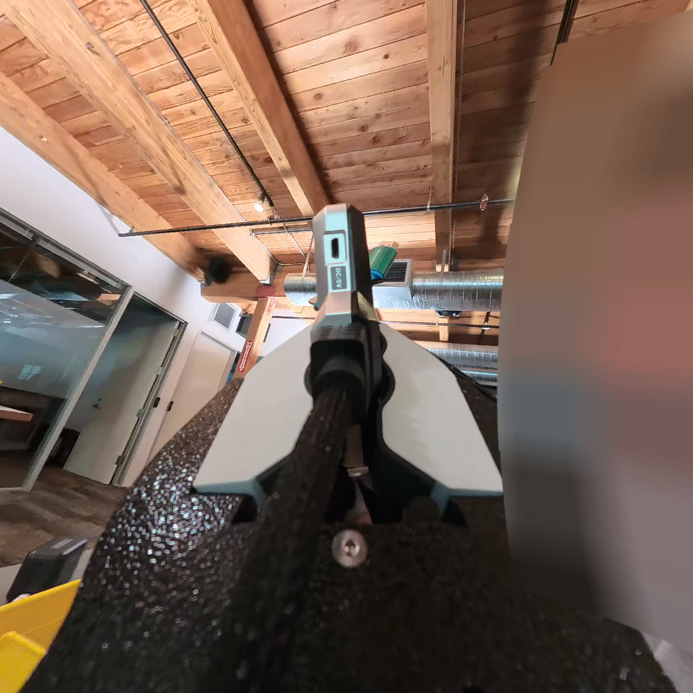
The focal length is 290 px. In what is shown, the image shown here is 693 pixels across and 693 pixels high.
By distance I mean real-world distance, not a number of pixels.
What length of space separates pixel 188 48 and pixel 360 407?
124.97 inches

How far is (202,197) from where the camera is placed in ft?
10.152

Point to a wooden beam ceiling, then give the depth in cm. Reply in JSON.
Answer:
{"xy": [337, 94], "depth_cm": 217.0}

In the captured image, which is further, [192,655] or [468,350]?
[468,350]

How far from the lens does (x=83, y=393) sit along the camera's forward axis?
14.145 feet

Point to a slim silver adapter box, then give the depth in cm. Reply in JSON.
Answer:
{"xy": [337, 262], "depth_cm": 10.4}

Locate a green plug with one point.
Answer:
(382, 260)

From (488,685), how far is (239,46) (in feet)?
8.747

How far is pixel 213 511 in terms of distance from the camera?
0.058 meters

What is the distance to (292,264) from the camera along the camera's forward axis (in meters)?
4.395

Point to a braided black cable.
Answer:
(319, 431)

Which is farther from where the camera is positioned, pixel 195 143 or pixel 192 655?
pixel 195 143

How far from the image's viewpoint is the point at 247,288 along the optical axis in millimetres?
4521

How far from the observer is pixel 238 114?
2460mm

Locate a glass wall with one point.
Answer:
[56, 337]

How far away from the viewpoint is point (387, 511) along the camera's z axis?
0.389ft

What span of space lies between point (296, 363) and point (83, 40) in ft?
11.385

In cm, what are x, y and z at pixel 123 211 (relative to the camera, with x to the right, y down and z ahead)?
(-268.9, -162.6, 350.8)

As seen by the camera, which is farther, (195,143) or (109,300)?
(109,300)

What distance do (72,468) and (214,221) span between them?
12.933ft

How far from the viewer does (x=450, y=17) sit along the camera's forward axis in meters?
1.442

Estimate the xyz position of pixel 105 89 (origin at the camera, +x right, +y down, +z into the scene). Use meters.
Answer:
(-1.836, -1.960, 2.220)
